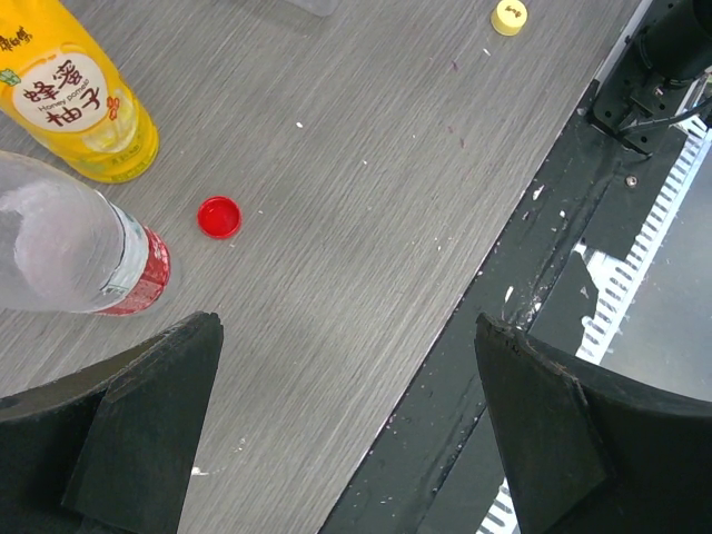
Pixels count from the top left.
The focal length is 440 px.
side-to-side offset of the yellow cap @ column 511, row 17 from fingertips
right by 0.145m
Under 0.09m from my fingertips to the red cap @ column 219, row 217? Reply YES or NO.
NO
What's the remaining forward stroke to the yellow cap @ column 511, row 17?
0.341m
